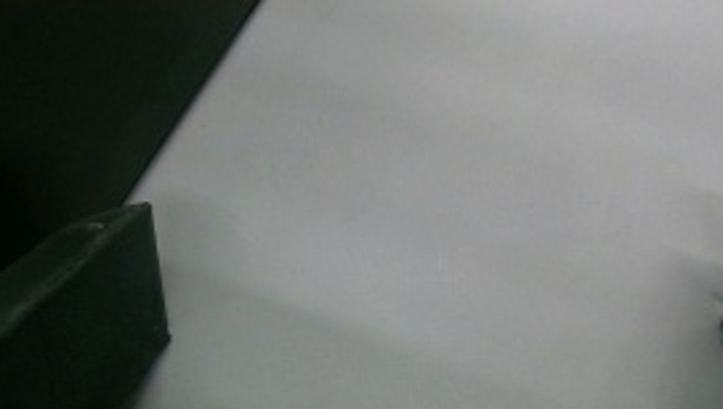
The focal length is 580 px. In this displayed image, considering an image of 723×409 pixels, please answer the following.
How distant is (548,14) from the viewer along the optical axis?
0.129m

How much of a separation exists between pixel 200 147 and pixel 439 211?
0.050 m

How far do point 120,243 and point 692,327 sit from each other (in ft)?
0.279

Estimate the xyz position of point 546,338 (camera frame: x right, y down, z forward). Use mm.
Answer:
(31, 23, 97)

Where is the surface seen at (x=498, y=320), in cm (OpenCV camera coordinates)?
(2.4, 2.0, 9.9)

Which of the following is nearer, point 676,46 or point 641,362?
point 641,362

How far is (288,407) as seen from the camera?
0.310 ft

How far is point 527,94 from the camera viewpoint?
120 mm

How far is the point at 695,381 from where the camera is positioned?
8.8 centimetres

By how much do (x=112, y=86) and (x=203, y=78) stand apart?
0.088 ft

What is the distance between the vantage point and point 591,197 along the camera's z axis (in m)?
0.108

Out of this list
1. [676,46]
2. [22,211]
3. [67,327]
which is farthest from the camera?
[676,46]

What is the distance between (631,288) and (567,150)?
0.097ft

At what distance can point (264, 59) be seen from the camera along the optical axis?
12.8cm

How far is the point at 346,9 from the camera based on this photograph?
5.26 inches

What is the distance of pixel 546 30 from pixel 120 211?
9.6 centimetres

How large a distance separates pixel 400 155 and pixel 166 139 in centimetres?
4.7

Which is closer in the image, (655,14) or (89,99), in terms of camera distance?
(89,99)

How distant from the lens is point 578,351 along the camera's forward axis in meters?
0.095

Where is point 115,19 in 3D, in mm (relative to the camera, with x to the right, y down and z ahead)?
(-40, -30, 95)

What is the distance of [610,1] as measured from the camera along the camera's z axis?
130 mm

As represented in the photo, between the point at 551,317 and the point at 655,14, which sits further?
the point at 655,14

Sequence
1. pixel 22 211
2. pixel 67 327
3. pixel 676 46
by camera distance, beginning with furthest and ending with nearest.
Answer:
pixel 676 46 → pixel 22 211 → pixel 67 327
